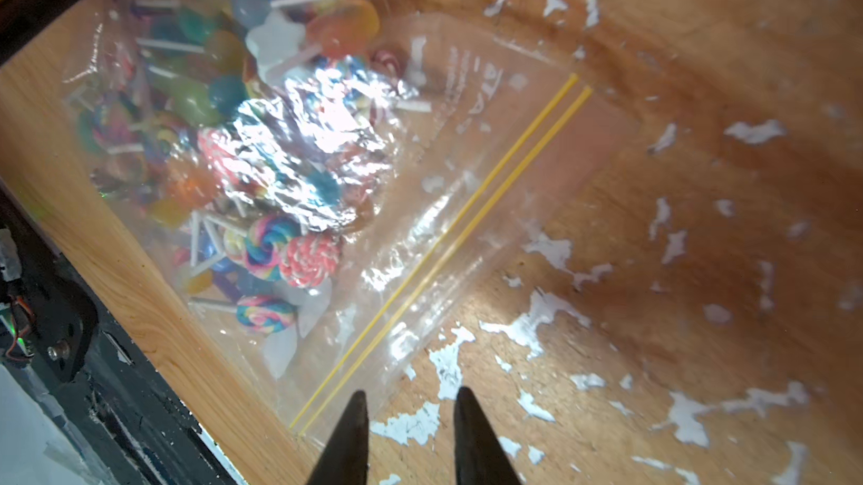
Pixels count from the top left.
1. How far is the zip near (468,229) from the end of the gripper fingers?
Options: 3 cm | 6 cm
6 cm
